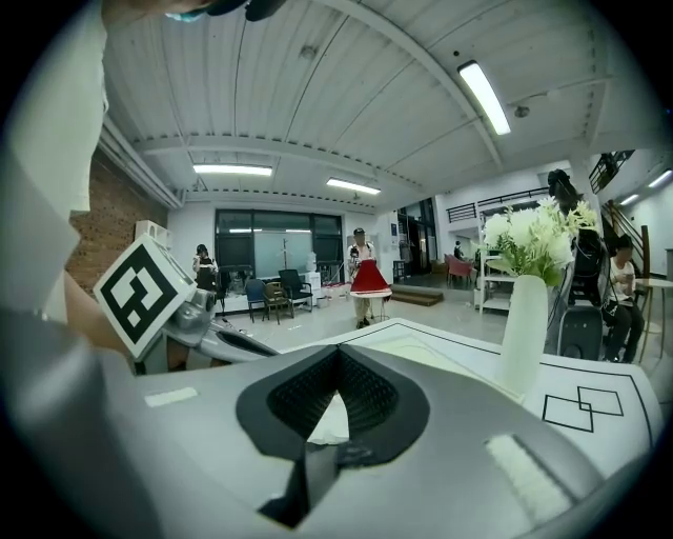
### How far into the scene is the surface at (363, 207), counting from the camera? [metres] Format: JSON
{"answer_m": 4.768}

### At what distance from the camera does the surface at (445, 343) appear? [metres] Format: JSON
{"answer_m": 0.382}

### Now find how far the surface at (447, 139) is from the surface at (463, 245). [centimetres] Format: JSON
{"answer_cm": 452.2}

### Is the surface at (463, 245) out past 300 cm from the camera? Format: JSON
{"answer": true}

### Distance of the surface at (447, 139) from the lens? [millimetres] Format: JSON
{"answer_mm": 1747}

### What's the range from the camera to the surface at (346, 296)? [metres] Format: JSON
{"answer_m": 4.094}

